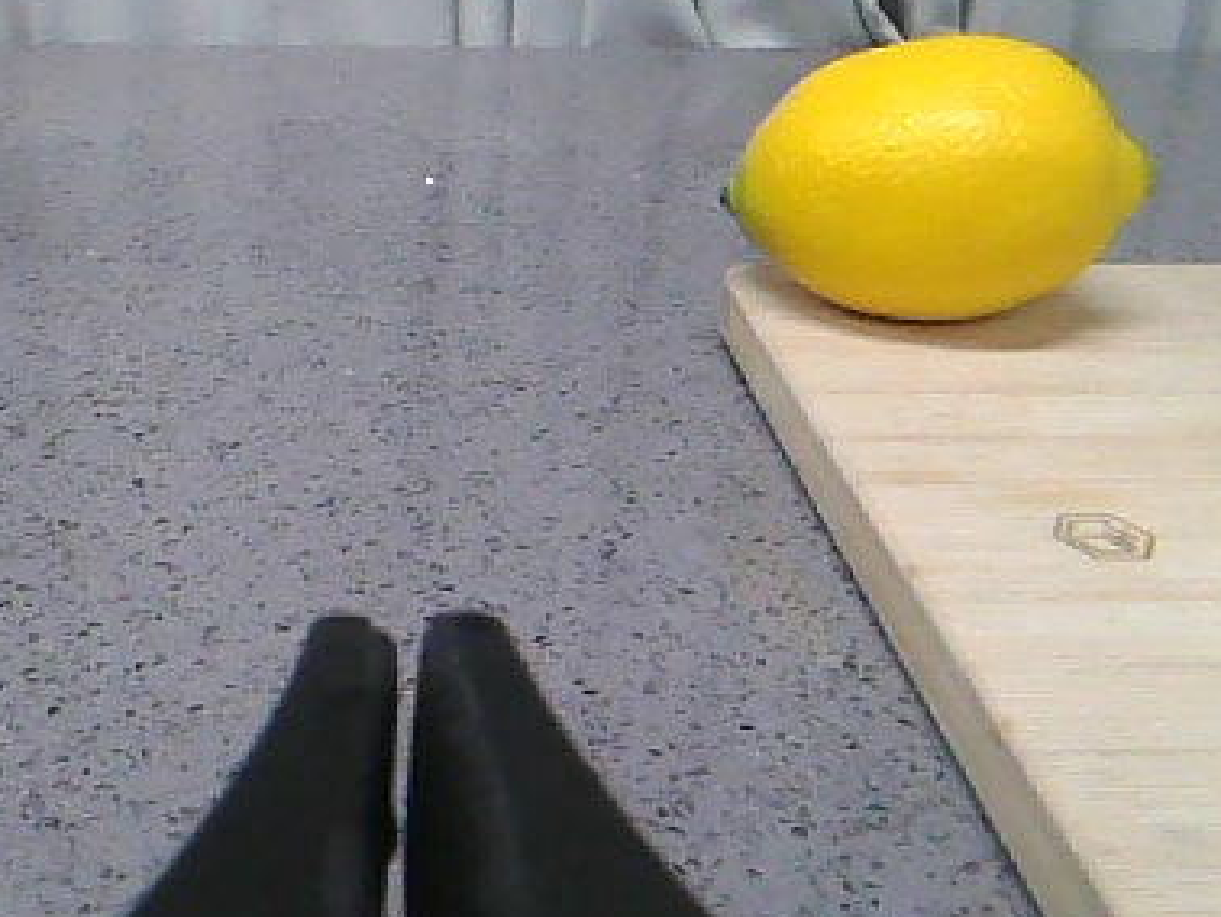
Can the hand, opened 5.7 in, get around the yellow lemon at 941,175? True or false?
true

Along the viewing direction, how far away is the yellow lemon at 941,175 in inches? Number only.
13.7

